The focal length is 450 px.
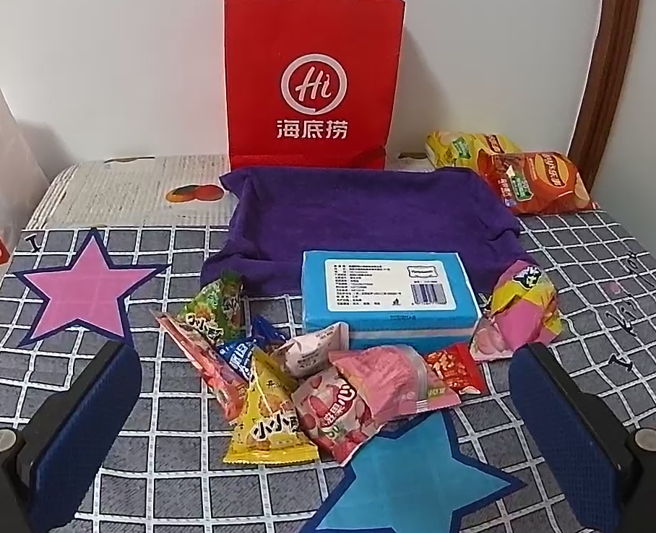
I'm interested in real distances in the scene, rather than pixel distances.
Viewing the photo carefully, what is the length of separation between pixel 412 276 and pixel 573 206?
385mm

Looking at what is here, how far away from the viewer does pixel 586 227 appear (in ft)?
1.982

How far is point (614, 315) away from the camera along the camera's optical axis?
45.4 centimetres

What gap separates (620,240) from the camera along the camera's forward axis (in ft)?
1.909

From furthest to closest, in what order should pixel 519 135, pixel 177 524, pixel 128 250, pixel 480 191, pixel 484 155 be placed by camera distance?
pixel 519 135 → pixel 484 155 → pixel 480 191 → pixel 128 250 → pixel 177 524

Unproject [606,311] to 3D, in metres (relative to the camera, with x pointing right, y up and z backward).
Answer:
(0.333, -0.062, -0.458)

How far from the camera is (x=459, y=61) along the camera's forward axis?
66.9 centimetres

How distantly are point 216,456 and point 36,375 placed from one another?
0.188 metres

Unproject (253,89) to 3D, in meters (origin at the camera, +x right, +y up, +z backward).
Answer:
(-0.096, 0.224, -0.528)

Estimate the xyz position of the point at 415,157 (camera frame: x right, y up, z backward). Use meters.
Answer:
(0.150, 0.185, -0.738)

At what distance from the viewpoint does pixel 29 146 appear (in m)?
0.562

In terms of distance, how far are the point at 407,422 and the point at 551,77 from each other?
2.298 ft

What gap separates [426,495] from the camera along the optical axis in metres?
0.299

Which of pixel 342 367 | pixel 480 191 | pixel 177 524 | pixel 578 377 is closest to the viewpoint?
pixel 177 524

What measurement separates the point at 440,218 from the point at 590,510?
1.785ft

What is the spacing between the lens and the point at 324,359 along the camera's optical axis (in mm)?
372

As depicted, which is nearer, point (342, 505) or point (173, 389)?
point (342, 505)

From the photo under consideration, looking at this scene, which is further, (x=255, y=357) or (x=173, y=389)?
(x=173, y=389)

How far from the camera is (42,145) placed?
2.035 ft

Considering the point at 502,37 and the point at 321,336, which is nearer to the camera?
the point at 321,336

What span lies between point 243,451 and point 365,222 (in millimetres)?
343

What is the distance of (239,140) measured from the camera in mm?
577

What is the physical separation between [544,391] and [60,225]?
0.593 meters
